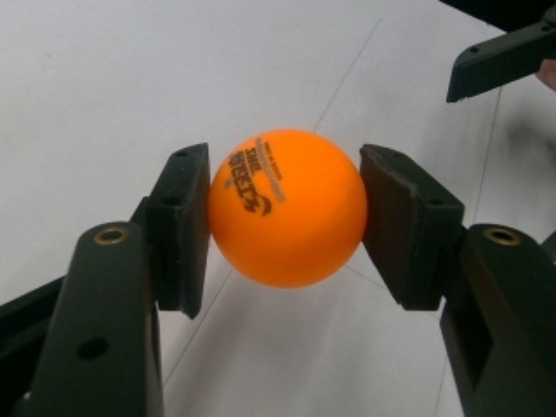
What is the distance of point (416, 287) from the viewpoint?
0.283 feet

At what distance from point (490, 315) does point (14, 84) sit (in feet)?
0.651

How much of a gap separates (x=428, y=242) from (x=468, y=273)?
1.1cm

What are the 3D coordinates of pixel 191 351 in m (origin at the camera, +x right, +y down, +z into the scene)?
(-0.030, 0.050, 0.130)

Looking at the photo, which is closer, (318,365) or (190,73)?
(318,365)

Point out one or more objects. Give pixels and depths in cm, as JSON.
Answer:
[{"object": "bench", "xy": [23, 105], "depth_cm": 16.0}]

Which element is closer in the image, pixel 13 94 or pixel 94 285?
pixel 94 285

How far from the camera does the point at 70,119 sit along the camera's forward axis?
163 mm

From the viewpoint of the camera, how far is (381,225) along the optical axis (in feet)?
0.321

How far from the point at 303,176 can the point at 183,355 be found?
85 mm

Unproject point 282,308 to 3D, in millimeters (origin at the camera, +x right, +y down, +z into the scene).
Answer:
(2, 39, 146)

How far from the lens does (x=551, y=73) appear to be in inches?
7.08

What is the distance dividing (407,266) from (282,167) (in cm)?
3.5

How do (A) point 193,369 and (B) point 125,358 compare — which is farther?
(A) point 193,369

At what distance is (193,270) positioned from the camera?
0.281ft

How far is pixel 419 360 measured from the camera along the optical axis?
151 millimetres

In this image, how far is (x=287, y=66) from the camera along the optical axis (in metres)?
0.218

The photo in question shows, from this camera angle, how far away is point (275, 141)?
0.277ft
